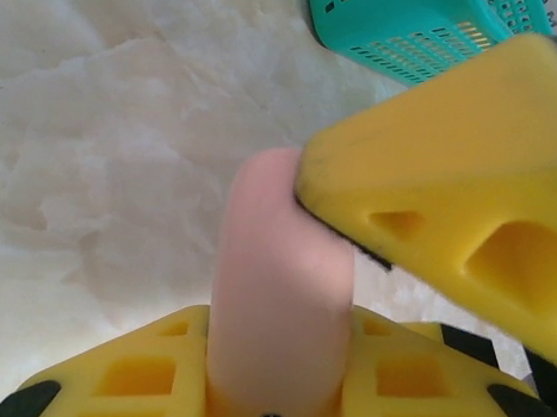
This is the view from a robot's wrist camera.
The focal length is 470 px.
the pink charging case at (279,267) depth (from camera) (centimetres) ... 6
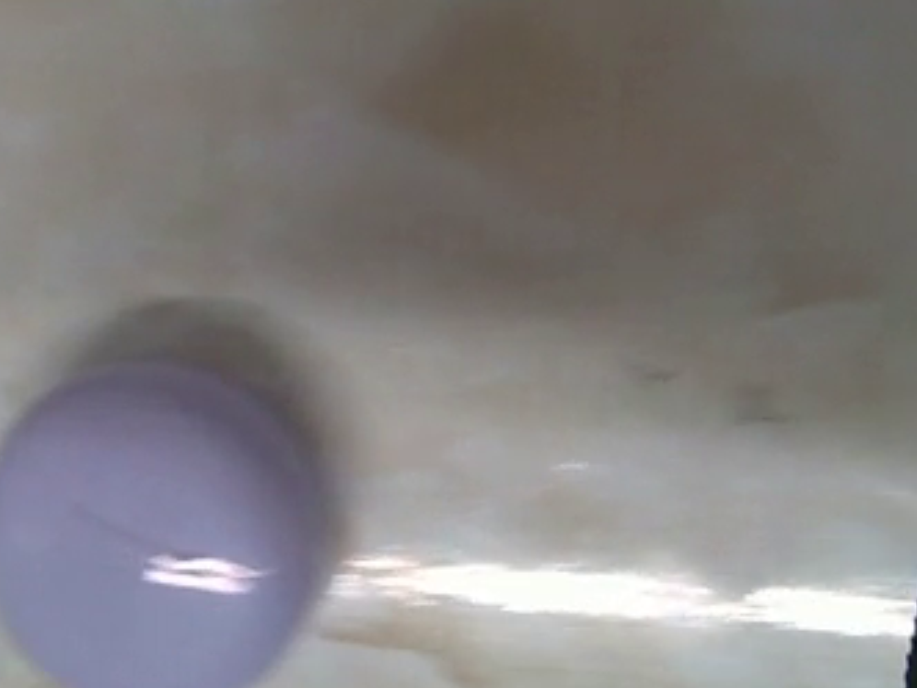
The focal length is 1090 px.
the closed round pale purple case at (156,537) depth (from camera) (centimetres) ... 14
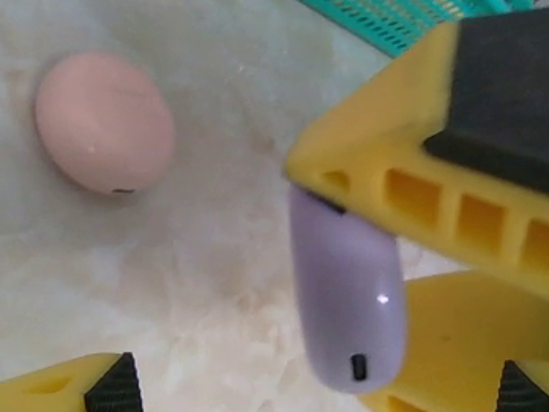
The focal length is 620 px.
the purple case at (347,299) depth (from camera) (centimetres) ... 11
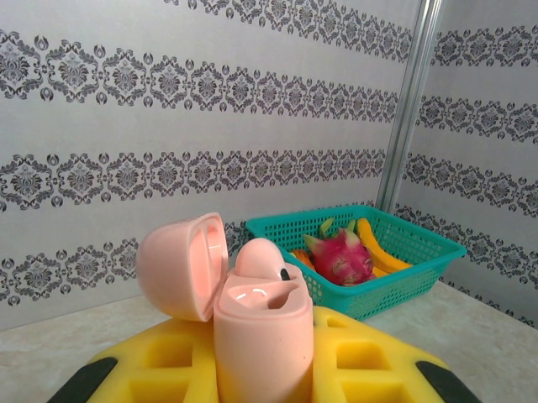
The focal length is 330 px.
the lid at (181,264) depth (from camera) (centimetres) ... 6
